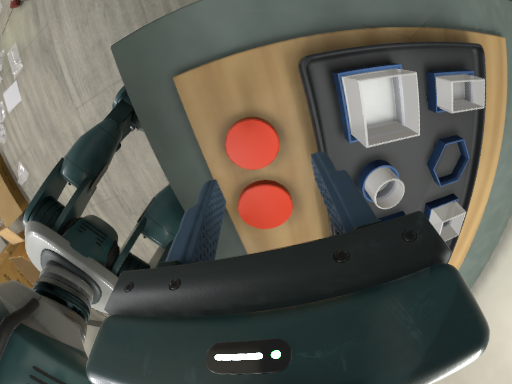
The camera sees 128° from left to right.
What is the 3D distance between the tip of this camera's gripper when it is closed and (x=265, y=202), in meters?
0.084

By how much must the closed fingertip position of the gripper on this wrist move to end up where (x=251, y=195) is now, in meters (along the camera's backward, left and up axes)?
(-0.077, 0.011, -0.012)

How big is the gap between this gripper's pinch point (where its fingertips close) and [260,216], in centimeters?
9.8

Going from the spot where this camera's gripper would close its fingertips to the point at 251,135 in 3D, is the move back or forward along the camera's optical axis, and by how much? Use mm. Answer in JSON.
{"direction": "forward", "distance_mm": 44}

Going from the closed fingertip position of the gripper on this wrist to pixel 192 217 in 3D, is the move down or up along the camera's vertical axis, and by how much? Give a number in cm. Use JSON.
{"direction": "down", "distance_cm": 2.2}

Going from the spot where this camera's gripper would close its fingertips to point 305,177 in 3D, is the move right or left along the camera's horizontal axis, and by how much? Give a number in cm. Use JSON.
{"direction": "right", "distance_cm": 4.4}

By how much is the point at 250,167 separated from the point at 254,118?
0.046 metres

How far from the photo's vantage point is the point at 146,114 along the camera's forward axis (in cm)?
20.2

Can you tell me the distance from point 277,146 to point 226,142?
0.046m

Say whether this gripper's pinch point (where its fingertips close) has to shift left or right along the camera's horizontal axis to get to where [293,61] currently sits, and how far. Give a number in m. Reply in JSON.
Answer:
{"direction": "right", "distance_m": 0.025}

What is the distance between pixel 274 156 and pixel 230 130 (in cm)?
4.6

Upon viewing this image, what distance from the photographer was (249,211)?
0.240 metres

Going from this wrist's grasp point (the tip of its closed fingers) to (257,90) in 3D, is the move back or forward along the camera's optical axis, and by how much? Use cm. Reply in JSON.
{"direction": "forward", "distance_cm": 3.1}

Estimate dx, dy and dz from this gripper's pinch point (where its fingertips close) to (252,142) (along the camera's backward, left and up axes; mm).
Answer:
(-47, 10, 35)

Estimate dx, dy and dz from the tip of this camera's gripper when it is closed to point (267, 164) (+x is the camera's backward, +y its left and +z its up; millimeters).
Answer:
(-58, -4, 17)

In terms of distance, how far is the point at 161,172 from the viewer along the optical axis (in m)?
1.180

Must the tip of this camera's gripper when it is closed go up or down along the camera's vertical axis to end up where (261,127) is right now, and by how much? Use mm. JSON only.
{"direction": "up", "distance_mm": 47}

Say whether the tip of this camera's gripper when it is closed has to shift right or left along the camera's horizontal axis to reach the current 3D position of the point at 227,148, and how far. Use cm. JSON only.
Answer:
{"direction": "left", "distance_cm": 3.2}

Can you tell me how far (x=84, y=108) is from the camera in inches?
37.77

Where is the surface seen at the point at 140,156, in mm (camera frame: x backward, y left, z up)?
(-1126, 627, 193)
